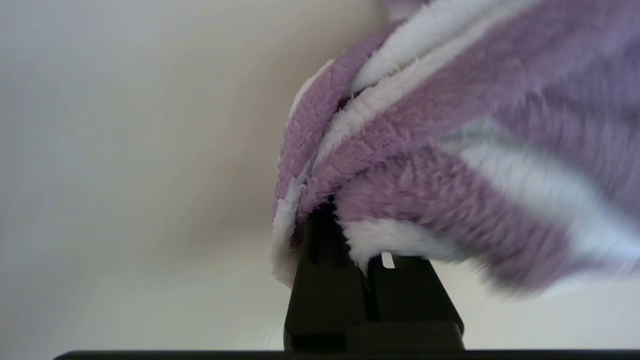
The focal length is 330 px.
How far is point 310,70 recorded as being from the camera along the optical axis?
0.457ft

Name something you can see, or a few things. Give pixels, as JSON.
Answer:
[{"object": "cloth", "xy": [450, 149]}]

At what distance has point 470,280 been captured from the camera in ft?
0.559
